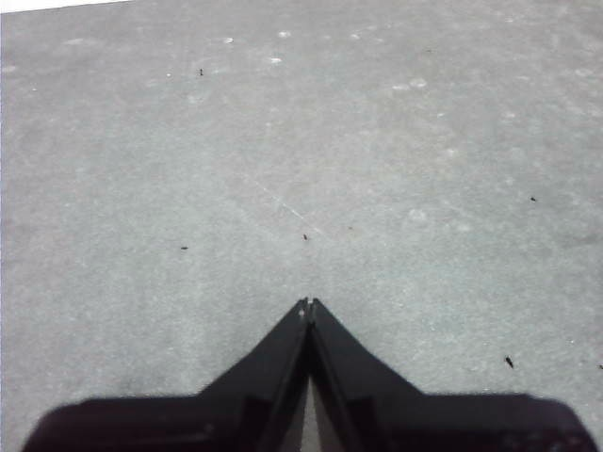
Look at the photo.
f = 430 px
[request] I'm trying to figure out if point (204,136) or point (303,52) is closer to the camera. Which?
[reply] point (204,136)
[request] I'm trying to figure out if point (225,59) or point (318,253) is closer to the camera. Which?
[reply] point (318,253)
[request] I'm trying to figure out if point (504,330) or point (251,130) is closer to the camera. Which?
[reply] point (504,330)
